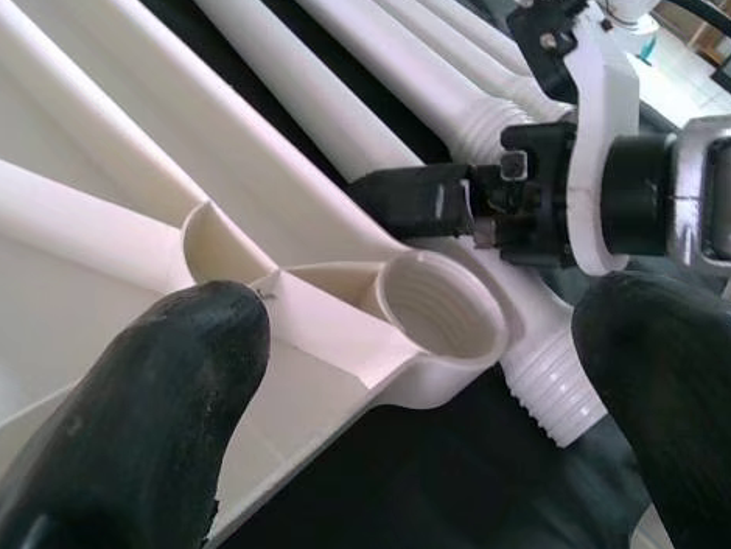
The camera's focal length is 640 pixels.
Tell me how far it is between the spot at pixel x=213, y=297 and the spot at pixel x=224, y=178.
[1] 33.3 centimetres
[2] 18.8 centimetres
2
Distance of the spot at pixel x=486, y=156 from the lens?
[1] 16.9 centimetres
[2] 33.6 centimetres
2
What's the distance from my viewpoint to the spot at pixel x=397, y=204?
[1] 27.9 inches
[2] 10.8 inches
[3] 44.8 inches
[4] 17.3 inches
2
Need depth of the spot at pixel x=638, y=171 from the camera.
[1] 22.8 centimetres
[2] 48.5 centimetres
1
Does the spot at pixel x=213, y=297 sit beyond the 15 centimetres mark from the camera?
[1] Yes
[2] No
2
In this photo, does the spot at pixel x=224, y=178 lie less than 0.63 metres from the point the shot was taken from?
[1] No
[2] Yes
2
